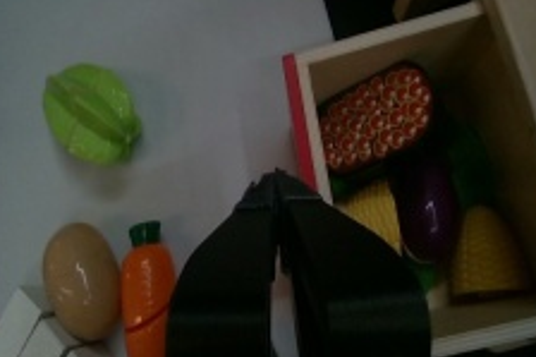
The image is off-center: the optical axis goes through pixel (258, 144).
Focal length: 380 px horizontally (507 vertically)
Can you work out the 3D position of the egg relative to the camera? Please use x right, y down, z forward and give the numbers in millimetres.
Answer: (-110, 61, 227)
Using the camera axes x right, y down, z forward, what are the x, y, z coordinates of the carrot in millimetres?
Answer: (-66, 75, 227)
